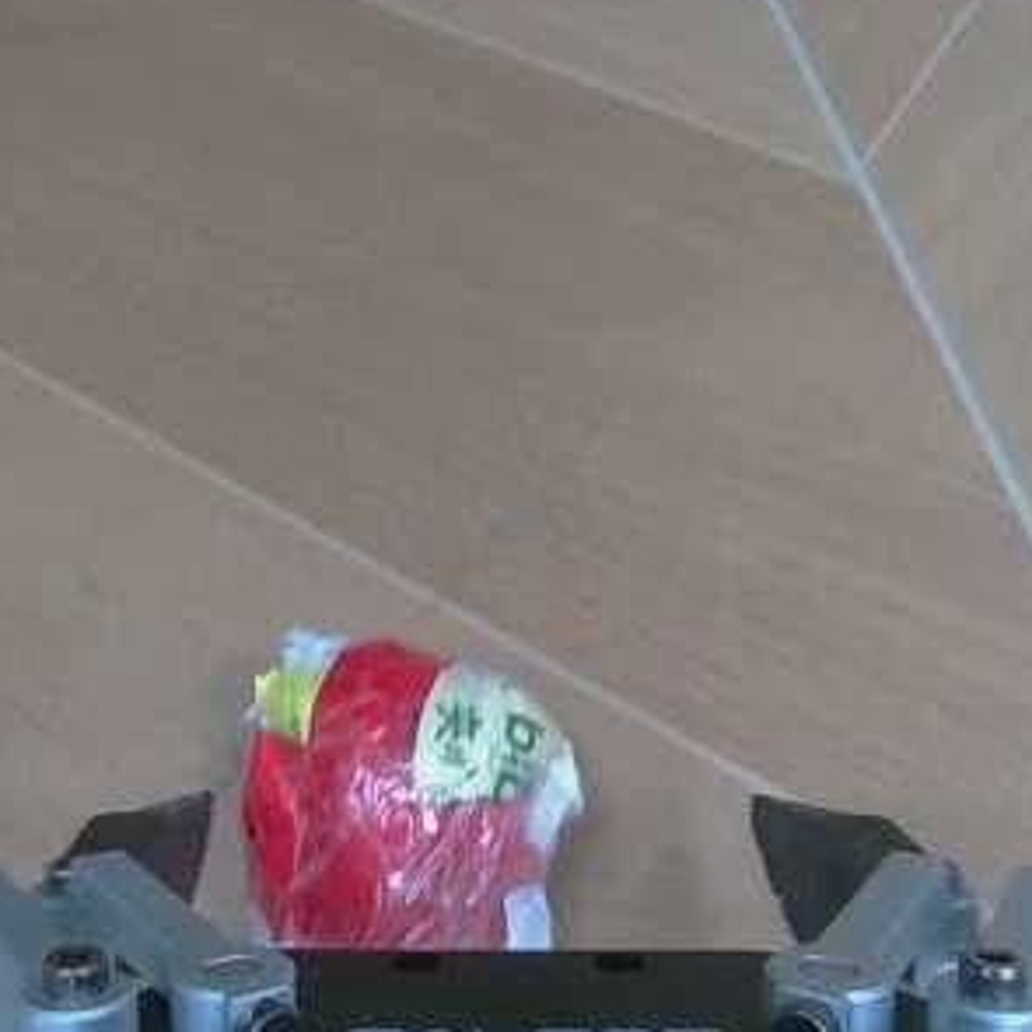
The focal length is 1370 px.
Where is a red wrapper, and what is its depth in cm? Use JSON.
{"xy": [404, 788], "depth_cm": 20.8}
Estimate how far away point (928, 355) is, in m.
0.282
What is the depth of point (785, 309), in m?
0.292
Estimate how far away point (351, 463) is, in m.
0.283
